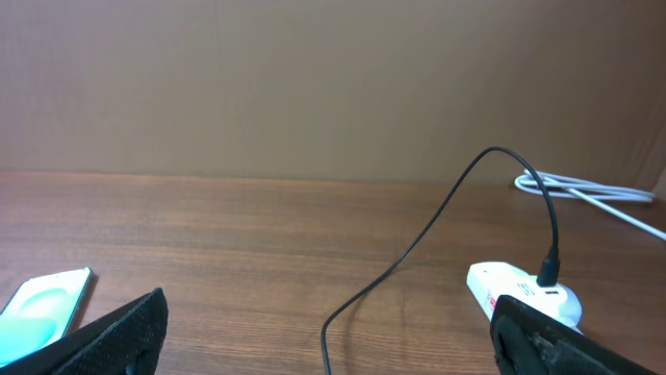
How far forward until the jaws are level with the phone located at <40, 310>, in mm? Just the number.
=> 175
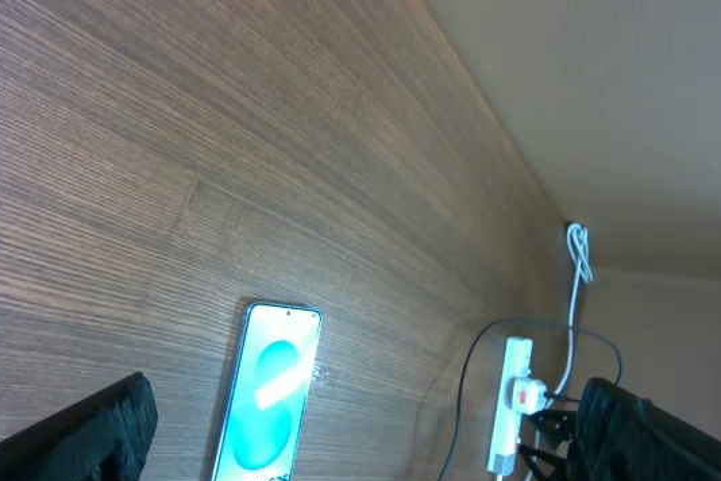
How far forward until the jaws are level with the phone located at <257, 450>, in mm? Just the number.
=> 146
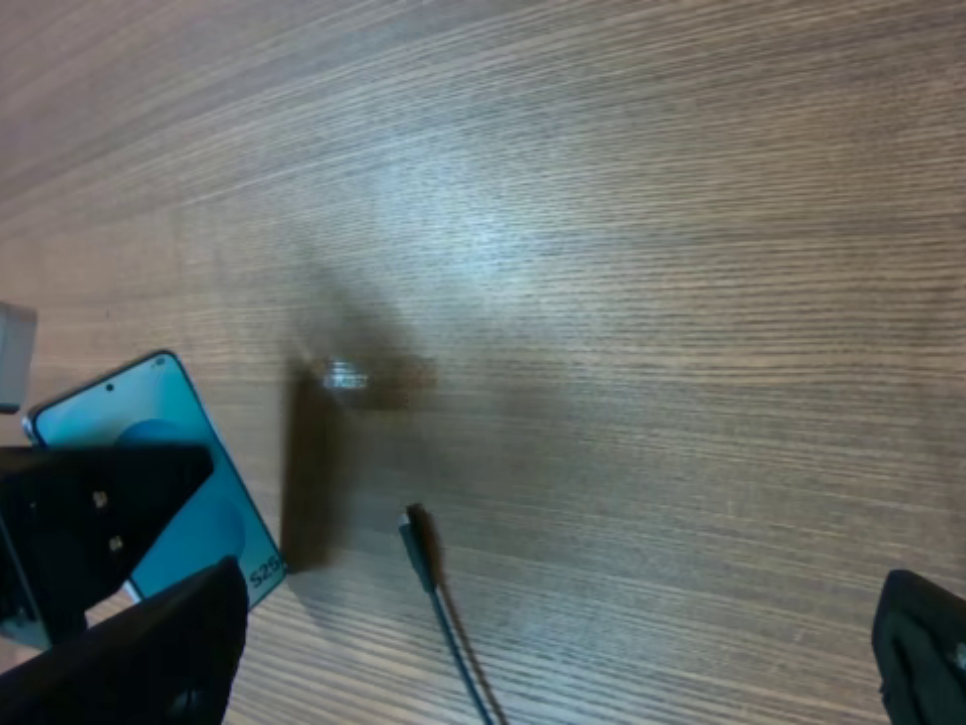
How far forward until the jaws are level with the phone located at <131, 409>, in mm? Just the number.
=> 183
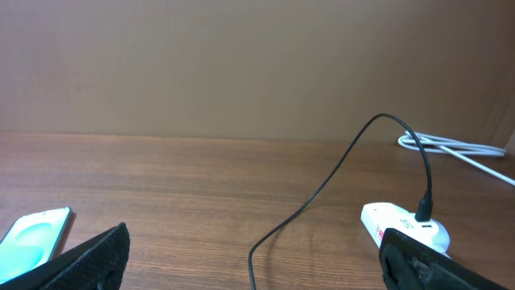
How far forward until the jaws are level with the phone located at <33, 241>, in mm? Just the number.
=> 174
